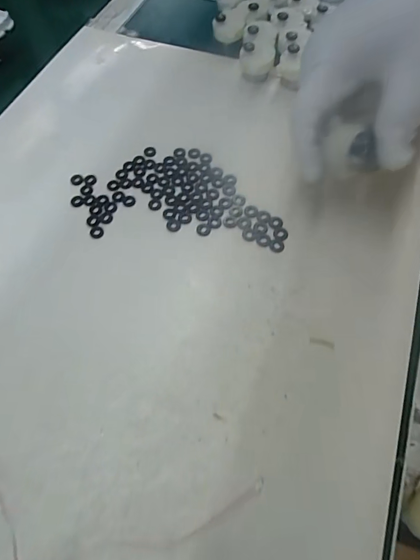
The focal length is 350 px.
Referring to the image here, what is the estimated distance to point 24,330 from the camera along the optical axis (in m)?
0.240

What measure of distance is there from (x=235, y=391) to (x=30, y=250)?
18.0 cm

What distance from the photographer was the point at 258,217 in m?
0.270

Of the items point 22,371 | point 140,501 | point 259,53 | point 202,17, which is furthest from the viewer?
point 202,17

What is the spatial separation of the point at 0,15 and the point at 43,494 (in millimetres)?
428

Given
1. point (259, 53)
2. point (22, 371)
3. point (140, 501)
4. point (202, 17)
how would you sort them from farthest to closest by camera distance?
point (202, 17) → point (259, 53) → point (22, 371) → point (140, 501)

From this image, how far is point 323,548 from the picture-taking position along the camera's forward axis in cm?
20.5

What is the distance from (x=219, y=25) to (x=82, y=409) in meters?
0.357

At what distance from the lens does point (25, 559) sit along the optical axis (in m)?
0.200

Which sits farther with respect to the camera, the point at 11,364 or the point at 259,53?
the point at 259,53

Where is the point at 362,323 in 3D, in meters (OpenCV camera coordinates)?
(0.098, 0.026, 0.242)

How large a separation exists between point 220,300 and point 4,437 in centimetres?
15.5

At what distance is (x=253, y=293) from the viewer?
249 mm

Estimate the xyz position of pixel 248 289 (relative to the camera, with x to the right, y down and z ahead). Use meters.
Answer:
(0.026, 0.004, 0.250)

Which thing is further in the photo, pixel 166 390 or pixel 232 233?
pixel 232 233

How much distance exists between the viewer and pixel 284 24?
31.7 centimetres

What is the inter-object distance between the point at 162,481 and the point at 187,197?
18.8cm

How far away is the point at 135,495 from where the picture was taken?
20.9cm

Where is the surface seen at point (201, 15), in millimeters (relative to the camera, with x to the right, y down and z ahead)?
(-11, -327, 393)

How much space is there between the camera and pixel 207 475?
8.34 inches

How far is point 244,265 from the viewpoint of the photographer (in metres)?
0.257

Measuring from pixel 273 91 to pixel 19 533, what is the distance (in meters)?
0.365
